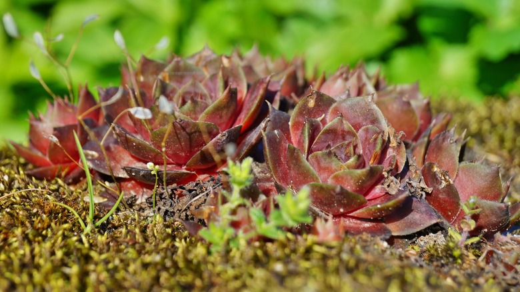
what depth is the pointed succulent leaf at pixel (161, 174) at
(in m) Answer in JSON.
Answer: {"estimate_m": 0.248}
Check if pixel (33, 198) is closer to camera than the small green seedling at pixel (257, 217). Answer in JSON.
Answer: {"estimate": false}
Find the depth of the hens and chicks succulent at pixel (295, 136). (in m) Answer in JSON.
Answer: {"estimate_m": 0.246}
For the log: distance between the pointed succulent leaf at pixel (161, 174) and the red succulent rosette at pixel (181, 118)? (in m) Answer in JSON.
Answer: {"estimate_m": 0.021}
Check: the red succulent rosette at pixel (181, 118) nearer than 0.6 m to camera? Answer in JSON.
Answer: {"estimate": true}
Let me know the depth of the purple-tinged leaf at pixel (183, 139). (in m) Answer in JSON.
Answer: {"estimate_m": 0.242}
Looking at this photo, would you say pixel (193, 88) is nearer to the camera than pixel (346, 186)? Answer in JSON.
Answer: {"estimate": false}
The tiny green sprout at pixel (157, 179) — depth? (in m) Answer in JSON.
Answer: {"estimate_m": 0.240}
